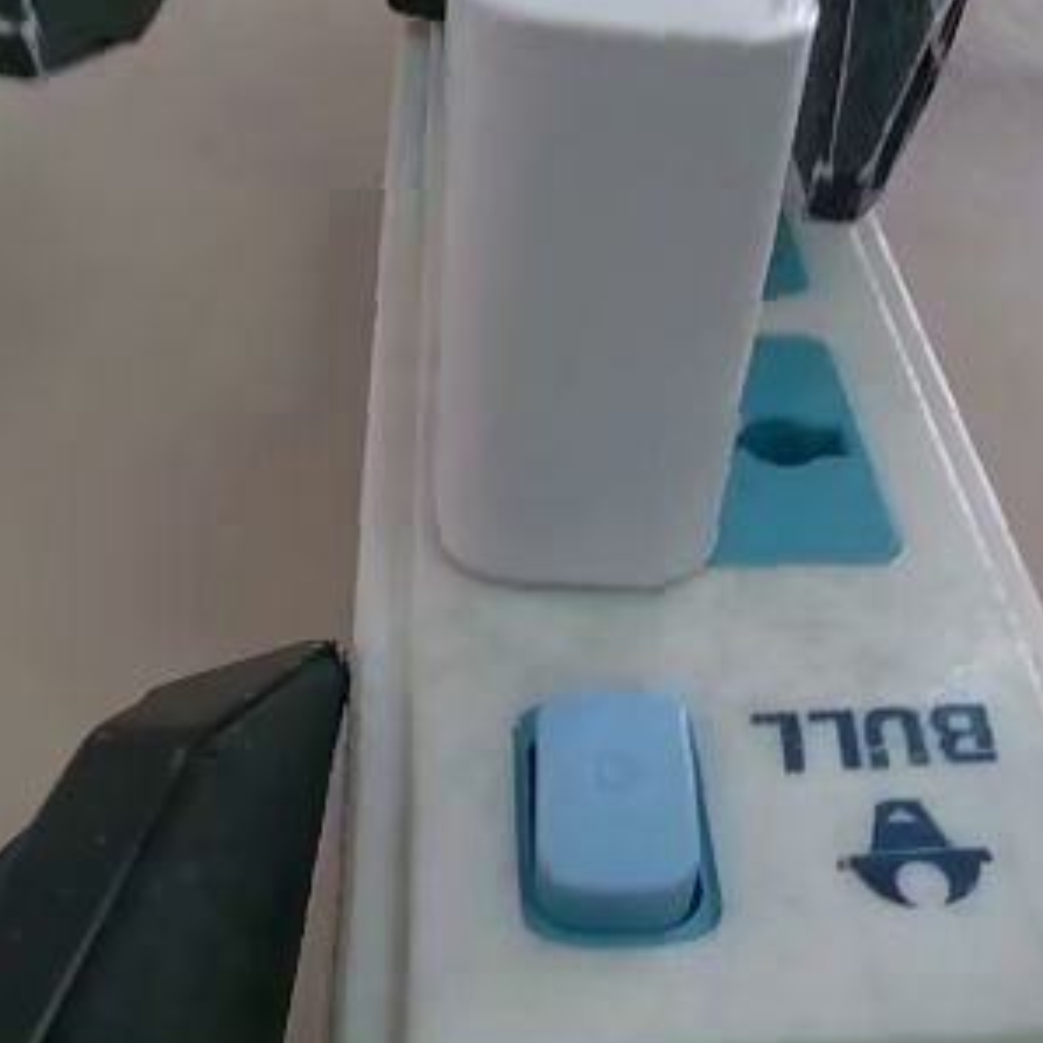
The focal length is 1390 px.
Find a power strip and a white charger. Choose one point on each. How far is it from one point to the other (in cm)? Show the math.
Power strip: pixel (943, 894), depth ~ 9.4 cm
White charger: pixel (607, 194), depth ~ 9.0 cm
Gap across the image ~ 5.2 cm
Depth gap = 9.4 - 9.0 = 0.4 cm
Distance = sqrt(gap across the image**2 + depth gap**2) = sqrt(5.2**2 + 0.4**2) = 5.2 cm
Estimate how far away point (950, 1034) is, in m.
0.086
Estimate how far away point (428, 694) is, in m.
0.105
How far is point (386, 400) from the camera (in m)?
0.129
